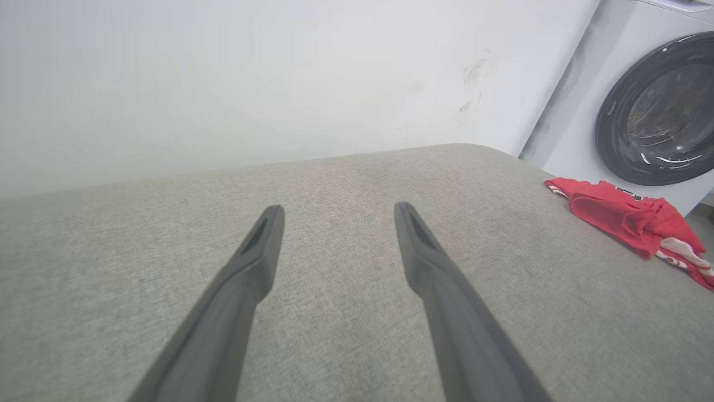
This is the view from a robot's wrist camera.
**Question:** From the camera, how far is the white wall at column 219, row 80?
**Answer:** It's 0.392m away.

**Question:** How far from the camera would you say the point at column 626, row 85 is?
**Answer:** It's roughly 0.775m from the lens.

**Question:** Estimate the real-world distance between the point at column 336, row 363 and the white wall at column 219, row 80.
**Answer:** I'd say 0.404m.

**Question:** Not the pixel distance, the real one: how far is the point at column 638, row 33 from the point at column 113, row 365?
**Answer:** About 1.192m, straight-line.

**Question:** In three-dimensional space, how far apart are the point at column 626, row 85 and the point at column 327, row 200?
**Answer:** Around 1.014m, point to point.

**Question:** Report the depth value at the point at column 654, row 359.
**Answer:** 0.198m from the camera.

